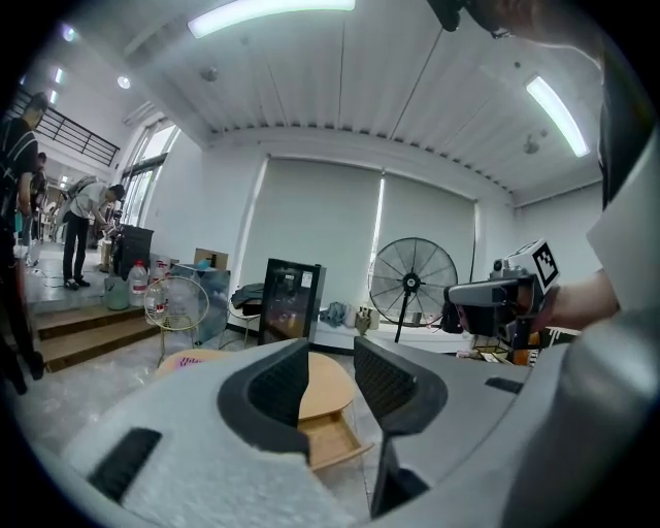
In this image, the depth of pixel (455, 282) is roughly 1.11 metres.
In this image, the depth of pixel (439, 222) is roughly 2.07 metres.
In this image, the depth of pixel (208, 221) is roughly 1.85 metres.
